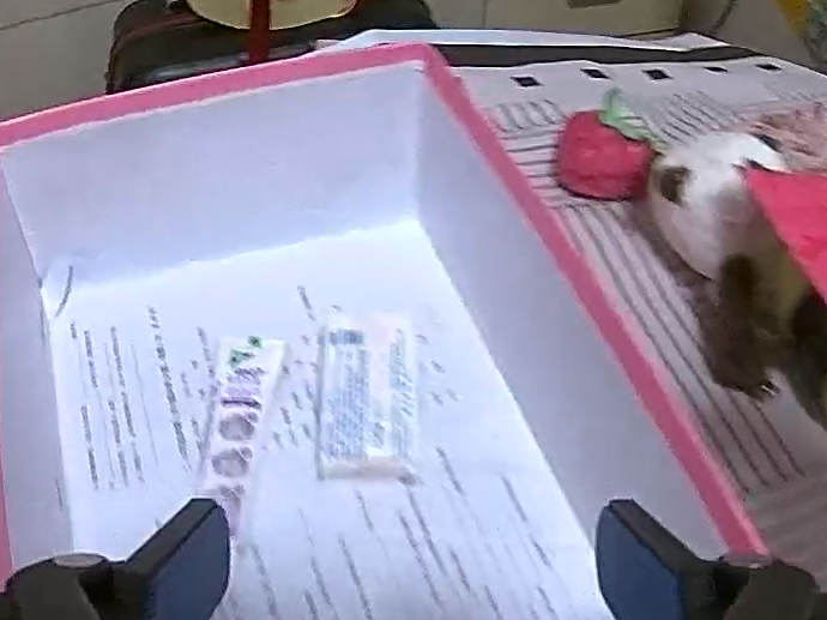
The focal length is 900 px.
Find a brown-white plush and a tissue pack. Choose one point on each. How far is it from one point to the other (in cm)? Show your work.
Brown-white plush: pixel (724, 205), depth: about 40.7 cm
Tissue pack: pixel (367, 397), depth: about 36.2 cm
Offset in the image plane: about 18.8 cm
Depth offset = 40.7 - 36.2 = 4.5 cm
Straight-line distance = sqrt(offset in the image plane^2 + depth offset^2) = sqrt(18.8^2 + 4.5^2) = 19.3 cm
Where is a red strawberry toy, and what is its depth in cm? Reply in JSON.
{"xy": [601, 154], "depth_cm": 47.7}
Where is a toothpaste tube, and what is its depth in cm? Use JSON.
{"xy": [241, 409], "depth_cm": 37.7}
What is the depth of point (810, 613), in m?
0.086
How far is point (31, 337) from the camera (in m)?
0.353
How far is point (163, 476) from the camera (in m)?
0.358
